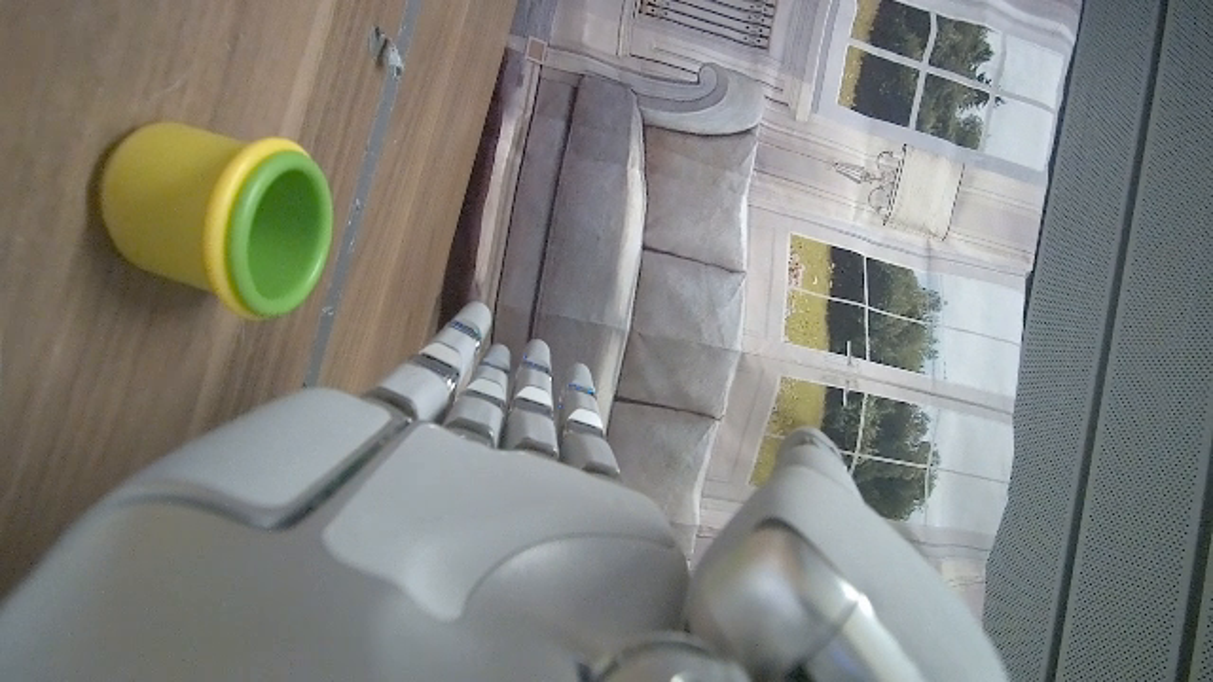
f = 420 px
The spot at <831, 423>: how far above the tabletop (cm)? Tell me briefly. The spot at <831, 423> is 54.1 cm above the tabletop.
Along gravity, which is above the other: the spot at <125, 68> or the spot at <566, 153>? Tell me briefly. Of the spot at <125, 68> and the spot at <566, 153>, the spot at <566, 153> is higher.
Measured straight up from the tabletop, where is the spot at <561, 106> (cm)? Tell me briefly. Measured up from the tabletop, the spot at <561, 106> is at 8.1 cm.
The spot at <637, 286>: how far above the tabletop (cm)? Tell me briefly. Relative to the tabletop, the height of the spot at <637, 286> is 23.4 cm.
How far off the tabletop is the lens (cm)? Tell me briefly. The lens's height over the tabletop is 14.3 cm.
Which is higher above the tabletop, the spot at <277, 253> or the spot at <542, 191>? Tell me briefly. Of the spot at <277, 253> and the spot at <542, 191>, the spot at <542, 191> is higher.
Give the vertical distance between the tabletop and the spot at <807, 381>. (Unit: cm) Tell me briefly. Relative to the tabletop, the height of the spot at <807, 381> is 49.3 cm.
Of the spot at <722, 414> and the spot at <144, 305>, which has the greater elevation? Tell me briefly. The one that's higher is the spot at <722, 414>.
